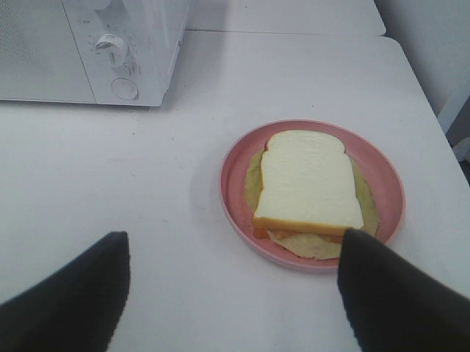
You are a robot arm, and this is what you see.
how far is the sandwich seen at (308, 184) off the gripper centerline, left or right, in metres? About 0.084 metres to the right.
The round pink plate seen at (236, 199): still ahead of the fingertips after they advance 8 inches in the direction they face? yes
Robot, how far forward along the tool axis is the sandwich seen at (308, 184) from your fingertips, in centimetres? 25.4 centimetres.
